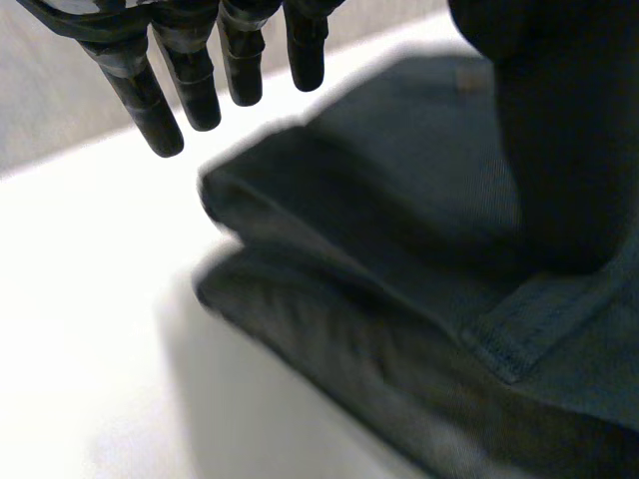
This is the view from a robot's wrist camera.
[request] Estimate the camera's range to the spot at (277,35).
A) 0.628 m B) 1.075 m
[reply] A
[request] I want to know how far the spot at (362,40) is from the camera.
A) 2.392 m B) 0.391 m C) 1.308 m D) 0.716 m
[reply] D
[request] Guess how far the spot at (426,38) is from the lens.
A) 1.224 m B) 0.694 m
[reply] B
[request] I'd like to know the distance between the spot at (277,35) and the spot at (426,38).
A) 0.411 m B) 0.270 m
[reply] B
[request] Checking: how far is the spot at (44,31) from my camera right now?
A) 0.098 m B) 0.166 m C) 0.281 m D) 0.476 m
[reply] D
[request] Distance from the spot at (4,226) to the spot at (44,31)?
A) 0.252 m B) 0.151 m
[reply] A
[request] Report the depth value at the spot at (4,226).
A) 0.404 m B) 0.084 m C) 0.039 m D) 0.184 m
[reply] A
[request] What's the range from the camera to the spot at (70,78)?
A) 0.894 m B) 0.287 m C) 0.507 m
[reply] C
